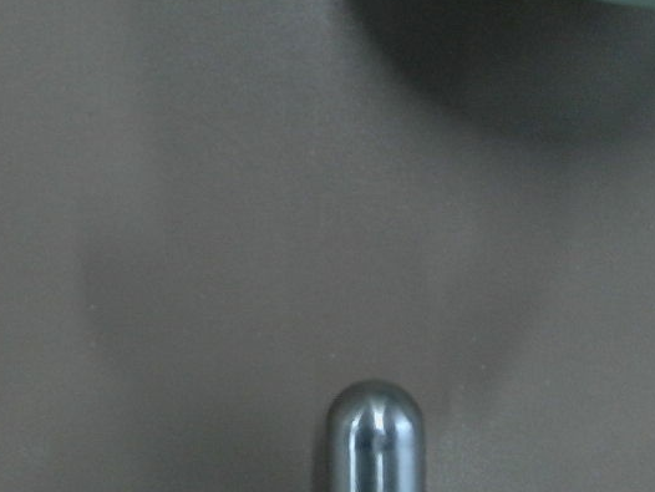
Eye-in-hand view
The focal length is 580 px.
Prompt: Estimate, in the real 3D scene, the distance from pixel (x=493, y=211) to pixel (x=488, y=397).
A. 15.9cm
B. 9.4cm
C. 5.5cm
D. 27.0cm
Response: C. 5.5cm

Prompt: please estimate depth for pixel (x=488, y=397)
A. 5.3cm
B. 9.5cm
C. 17.1cm
Response: C. 17.1cm

Prompt: Report the point-to-point distance between pixel (x=57, y=39) and pixel (x=76, y=100). (in centimetres)
Response: 1.7cm

